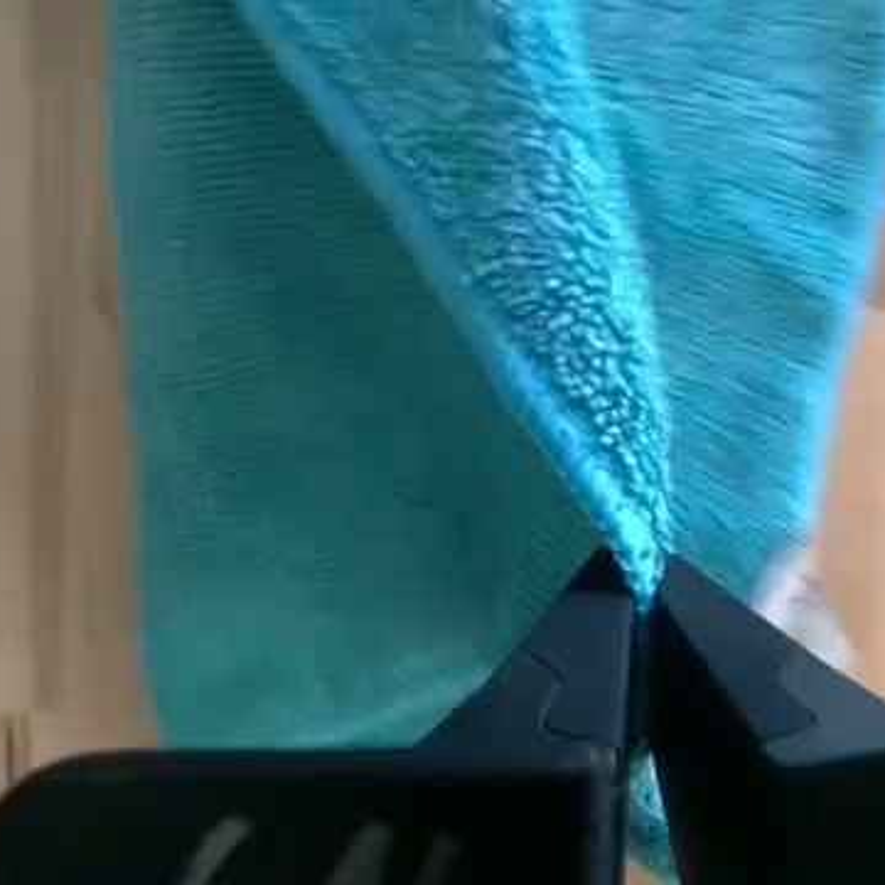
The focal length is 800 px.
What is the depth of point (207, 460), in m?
0.144
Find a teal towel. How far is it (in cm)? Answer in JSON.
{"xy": [505, 212], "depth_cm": 12.5}
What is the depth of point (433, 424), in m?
0.141
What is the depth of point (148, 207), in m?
0.138
